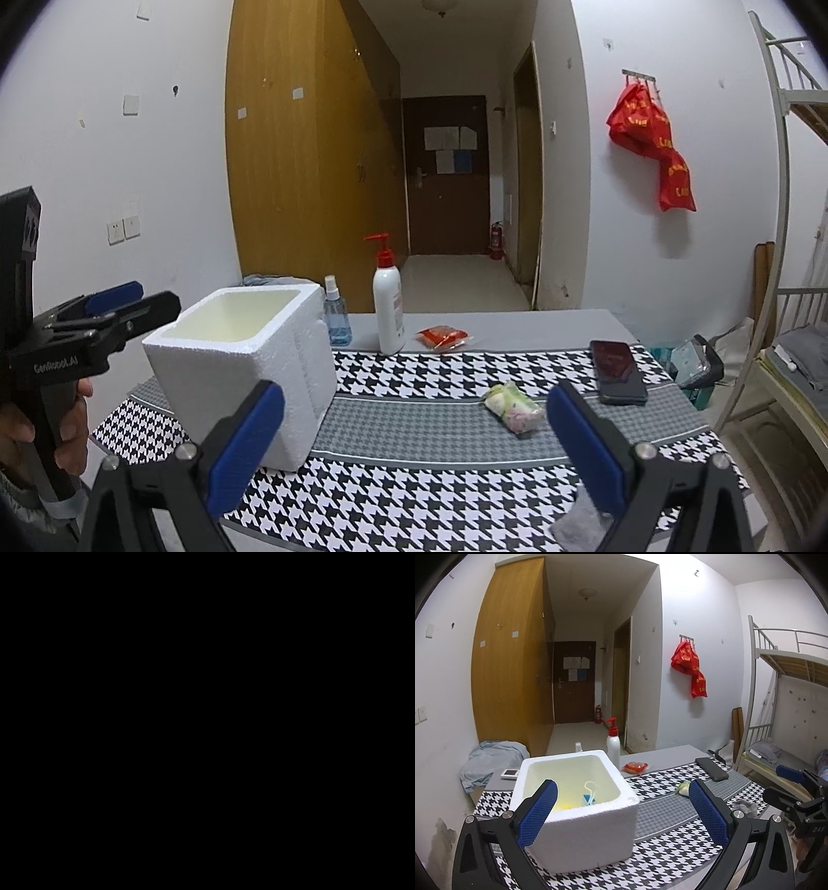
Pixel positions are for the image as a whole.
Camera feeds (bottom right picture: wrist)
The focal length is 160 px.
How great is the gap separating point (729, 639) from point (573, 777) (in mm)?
2484

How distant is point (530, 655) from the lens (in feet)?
4.26

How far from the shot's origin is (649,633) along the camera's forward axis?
1507mm

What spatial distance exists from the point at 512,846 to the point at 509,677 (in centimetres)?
149.4

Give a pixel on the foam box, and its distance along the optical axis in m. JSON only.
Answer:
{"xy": [580, 815], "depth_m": 0.163}

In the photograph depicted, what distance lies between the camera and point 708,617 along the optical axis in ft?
4.47

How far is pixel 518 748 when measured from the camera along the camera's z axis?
1180 millimetres

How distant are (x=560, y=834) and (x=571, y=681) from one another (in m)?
3.87

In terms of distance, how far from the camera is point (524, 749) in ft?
4.05

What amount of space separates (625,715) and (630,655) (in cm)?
98.0

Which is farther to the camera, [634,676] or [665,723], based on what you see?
[634,676]

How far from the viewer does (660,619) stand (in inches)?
49.80

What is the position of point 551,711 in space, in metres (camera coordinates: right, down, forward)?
(-1.589, -0.501, 3.298)

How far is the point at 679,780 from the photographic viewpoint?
1.651 ft

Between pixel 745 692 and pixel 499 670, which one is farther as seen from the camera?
pixel 745 692

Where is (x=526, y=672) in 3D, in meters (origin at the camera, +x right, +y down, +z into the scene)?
(-0.908, -0.571, 1.215)

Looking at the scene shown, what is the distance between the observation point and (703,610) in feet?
4.32

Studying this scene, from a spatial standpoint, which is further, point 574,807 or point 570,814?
point 574,807
